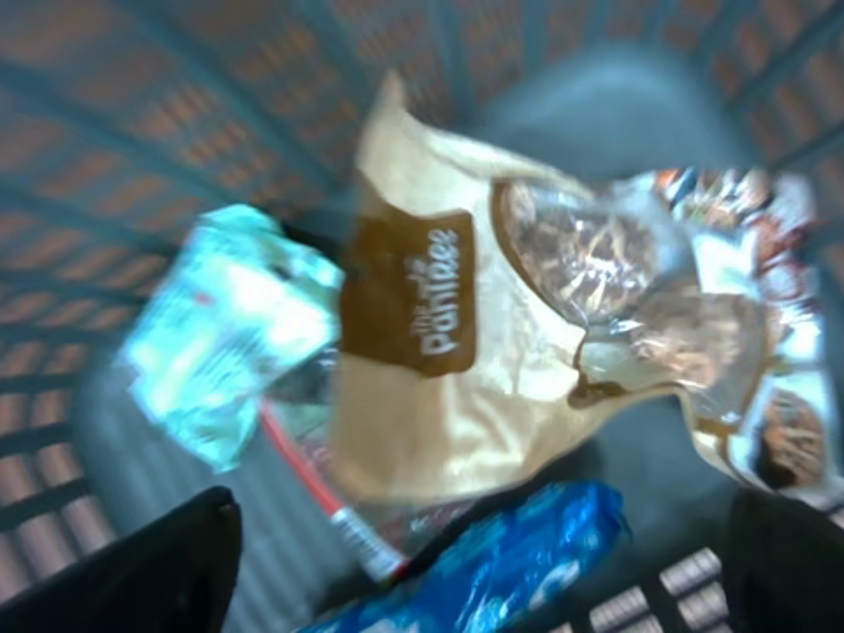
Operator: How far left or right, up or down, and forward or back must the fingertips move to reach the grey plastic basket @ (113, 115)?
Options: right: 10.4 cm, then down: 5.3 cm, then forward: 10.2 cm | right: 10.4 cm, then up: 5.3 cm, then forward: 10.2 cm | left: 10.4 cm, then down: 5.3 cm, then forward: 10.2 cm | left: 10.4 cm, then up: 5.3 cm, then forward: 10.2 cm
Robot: left: 10.4 cm, then up: 5.3 cm, then forward: 10.2 cm
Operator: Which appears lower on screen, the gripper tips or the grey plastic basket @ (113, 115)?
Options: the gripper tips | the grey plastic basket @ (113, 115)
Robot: the gripper tips
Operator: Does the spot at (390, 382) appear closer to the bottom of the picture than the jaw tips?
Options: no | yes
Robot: no
